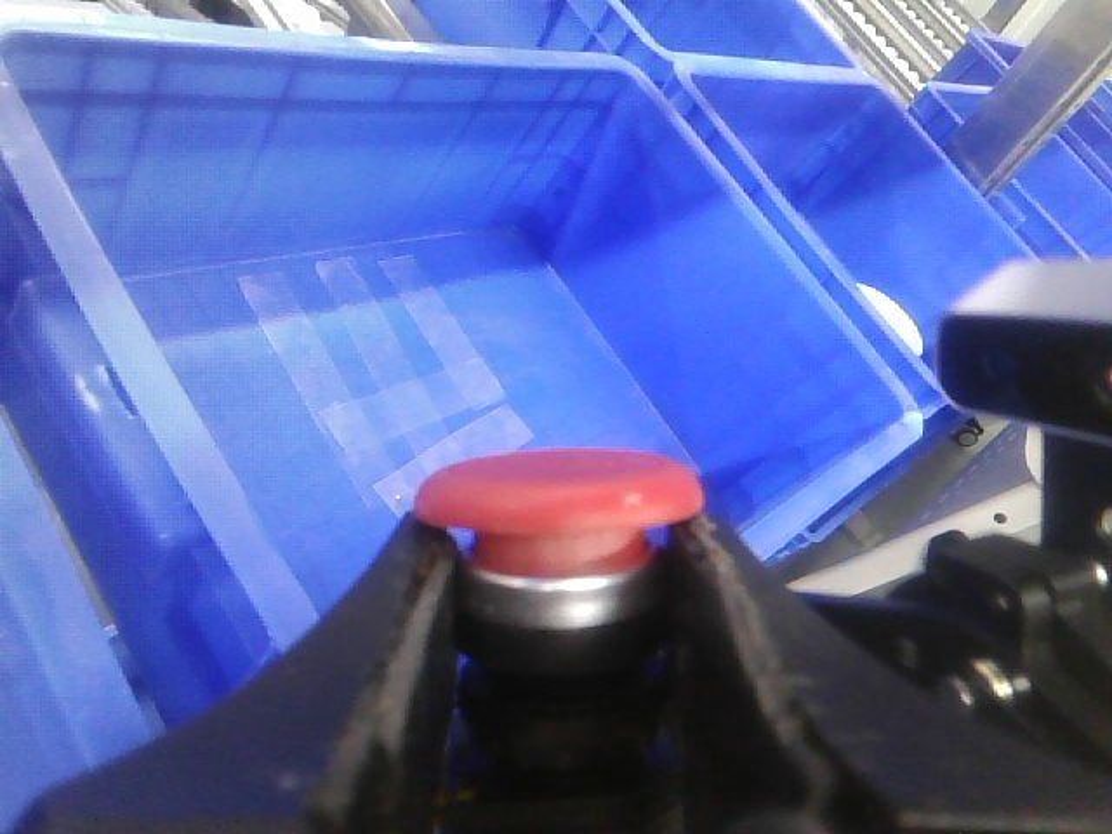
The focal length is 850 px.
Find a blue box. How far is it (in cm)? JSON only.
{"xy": [751, 33], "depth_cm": 93.4}
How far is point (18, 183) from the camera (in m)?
0.280
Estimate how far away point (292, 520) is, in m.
0.444
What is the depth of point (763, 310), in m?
0.584
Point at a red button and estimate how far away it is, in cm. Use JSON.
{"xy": [549, 511], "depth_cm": 8.7}
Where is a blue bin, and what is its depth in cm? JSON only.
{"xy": [318, 270], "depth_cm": 55.0}
